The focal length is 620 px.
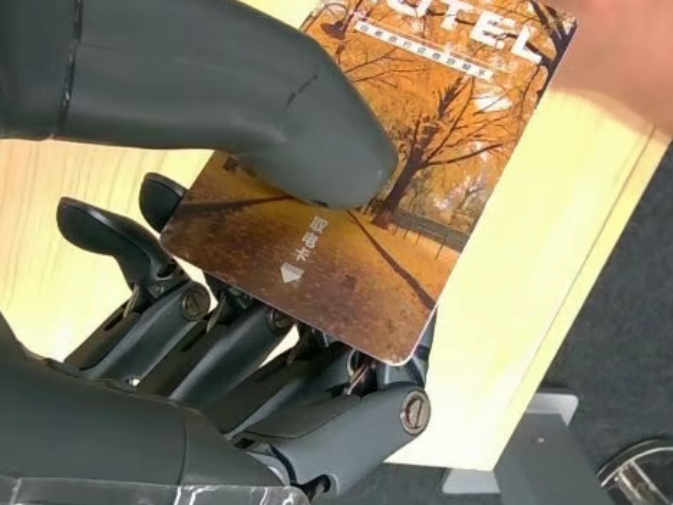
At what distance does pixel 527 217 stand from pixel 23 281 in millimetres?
259

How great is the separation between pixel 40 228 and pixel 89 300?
0.04m

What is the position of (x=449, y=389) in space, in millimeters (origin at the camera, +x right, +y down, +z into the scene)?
(74, 88, 391)

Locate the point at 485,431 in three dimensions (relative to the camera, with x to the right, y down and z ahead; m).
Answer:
(0.105, 0.125, 0.420)

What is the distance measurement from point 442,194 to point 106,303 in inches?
9.35

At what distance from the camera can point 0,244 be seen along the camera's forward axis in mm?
290

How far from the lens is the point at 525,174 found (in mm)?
327

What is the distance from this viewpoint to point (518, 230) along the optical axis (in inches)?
13.44

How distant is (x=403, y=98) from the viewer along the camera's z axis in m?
0.13

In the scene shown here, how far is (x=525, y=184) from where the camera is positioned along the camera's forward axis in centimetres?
32.9

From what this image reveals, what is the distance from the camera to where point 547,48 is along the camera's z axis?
0.13m

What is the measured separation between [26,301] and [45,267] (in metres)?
0.02

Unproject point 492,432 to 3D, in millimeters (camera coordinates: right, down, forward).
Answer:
(110, 127, 422)

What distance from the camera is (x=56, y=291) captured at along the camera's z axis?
306 millimetres

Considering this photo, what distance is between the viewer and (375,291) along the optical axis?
0.12 metres

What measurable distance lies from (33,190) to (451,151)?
0.22 m

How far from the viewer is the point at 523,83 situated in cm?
13.1
